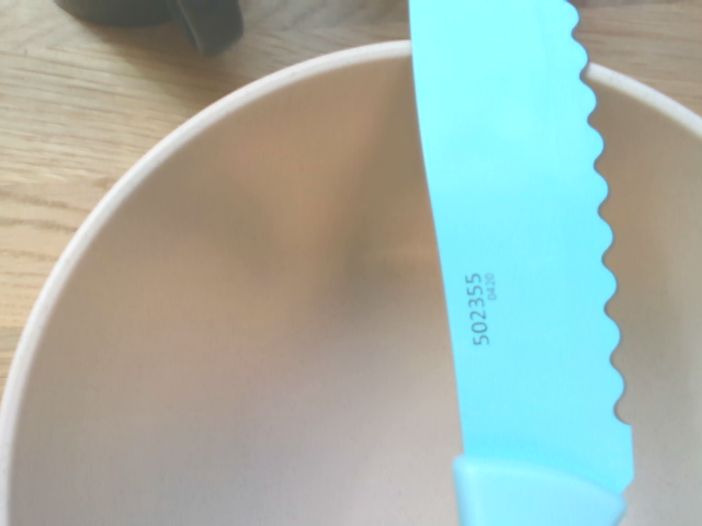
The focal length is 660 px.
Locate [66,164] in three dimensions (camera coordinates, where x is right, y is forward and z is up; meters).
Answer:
(-0.107, 0.250, 0.034)

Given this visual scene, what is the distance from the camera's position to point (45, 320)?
0.527ft

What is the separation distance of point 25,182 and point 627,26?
0.248 m

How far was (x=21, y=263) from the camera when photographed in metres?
0.241

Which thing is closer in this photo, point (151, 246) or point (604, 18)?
point (151, 246)

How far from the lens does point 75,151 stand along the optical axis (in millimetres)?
252

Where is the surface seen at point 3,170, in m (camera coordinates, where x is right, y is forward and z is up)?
(-0.129, 0.248, 0.032)

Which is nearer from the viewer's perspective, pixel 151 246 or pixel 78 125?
pixel 151 246

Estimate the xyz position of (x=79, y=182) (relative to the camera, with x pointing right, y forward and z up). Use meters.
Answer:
(-0.101, 0.248, 0.028)

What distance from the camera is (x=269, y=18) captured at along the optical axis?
0.268 m

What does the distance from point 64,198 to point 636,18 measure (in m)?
0.242

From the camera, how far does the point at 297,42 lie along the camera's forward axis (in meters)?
0.266

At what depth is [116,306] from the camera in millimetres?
179

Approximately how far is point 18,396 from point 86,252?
0.037 metres

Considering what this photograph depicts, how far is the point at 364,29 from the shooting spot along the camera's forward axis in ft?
0.882

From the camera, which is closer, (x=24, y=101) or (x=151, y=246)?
(x=151, y=246)

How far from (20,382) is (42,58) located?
15.2cm

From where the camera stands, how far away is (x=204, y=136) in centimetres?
17.1

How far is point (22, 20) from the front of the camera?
0.855ft

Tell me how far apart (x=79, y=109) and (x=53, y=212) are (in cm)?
4.1

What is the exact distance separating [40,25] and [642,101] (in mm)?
221
